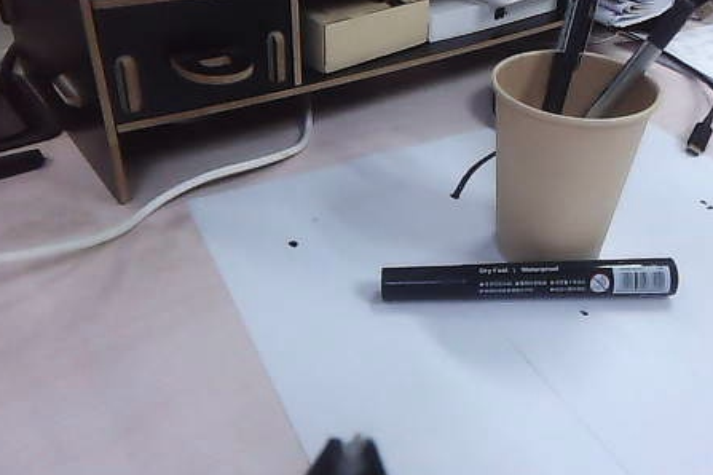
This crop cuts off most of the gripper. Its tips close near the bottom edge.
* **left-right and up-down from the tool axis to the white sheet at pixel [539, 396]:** Right: 54 mm / down: 139 mm.
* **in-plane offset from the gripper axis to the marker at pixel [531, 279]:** Right: 56 mm / down: 123 mm.
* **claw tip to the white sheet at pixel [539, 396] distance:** 210 mm.
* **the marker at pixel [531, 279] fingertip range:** 243 mm.
